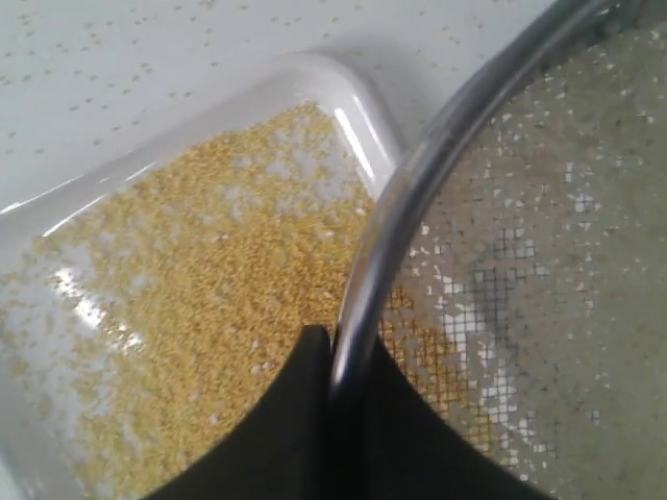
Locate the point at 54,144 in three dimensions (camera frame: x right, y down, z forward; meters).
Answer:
(-0.114, -0.034, 0.212)

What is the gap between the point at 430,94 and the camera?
22.6 cm

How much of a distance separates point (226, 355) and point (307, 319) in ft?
0.12

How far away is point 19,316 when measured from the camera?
210 millimetres

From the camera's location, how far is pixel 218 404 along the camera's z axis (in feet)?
0.70

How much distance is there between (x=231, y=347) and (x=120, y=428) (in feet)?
0.18

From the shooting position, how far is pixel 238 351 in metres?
0.21

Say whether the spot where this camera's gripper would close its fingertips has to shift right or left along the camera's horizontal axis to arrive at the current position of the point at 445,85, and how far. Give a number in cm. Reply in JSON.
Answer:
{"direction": "right", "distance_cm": 4.8}

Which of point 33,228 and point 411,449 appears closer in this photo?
point 411,449

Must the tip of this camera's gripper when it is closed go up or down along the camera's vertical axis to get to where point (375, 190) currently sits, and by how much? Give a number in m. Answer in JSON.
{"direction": "up", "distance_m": 0.047}

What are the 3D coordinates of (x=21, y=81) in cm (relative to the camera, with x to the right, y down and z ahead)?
(-12.7, -5.9, 21.2)

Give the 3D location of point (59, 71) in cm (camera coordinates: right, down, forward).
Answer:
(-11.2, -6.4, 21.3)

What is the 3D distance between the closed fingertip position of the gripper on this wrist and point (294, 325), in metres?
0.10

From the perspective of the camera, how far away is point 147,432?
0.21 m

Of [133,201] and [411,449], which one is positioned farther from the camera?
[133,201]

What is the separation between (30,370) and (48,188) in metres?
0.07

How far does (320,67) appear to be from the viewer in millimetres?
213

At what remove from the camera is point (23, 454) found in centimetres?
20.7

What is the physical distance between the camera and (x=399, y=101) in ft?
0.74

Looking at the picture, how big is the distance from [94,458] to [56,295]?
0.07m

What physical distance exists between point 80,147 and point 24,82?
0.04 meters

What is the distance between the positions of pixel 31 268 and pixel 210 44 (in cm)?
11.7

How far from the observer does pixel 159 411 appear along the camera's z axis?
0.21 m

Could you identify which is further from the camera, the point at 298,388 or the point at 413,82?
the point at 413,82

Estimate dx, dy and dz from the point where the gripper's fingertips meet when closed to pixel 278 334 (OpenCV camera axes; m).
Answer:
(-0.024, 0.013, 0.094)
